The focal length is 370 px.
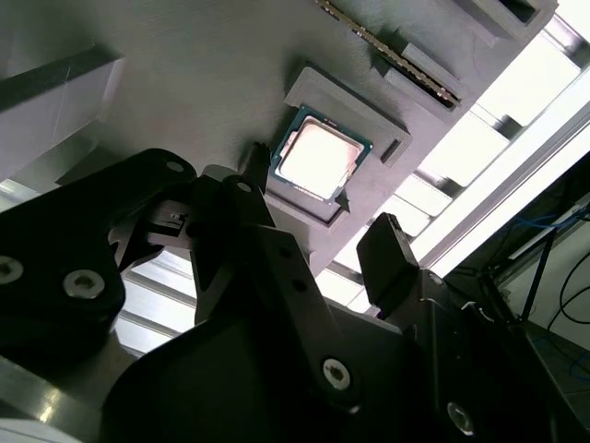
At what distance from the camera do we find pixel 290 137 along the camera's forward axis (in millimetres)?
163

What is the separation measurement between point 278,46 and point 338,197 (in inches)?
3.04

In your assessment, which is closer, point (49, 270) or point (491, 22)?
point (49, 270)

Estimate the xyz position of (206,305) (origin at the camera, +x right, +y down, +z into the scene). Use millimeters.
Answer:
(-24, 23, 99)

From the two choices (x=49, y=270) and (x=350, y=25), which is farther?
(x=350, y=25)

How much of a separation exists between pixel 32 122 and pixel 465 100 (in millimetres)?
169

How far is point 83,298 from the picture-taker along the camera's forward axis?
6.1 centimetres

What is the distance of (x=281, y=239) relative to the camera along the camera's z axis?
9.4 cm

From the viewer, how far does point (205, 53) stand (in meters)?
0.155

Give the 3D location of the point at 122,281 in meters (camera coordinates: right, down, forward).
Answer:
(-0.032, 0.012, 0.068)

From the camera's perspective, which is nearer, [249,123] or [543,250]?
[249,123]

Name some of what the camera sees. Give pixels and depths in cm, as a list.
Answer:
- memory stick (387, 51): 12.8 cm
- cpu (318, 161): 16.9 cm

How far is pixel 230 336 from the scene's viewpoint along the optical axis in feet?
0.231

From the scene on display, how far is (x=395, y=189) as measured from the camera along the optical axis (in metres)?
0.191

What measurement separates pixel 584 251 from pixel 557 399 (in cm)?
130.7

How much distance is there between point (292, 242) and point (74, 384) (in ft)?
0.180

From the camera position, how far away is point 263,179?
0.130 m

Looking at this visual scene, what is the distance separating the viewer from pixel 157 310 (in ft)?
0.848
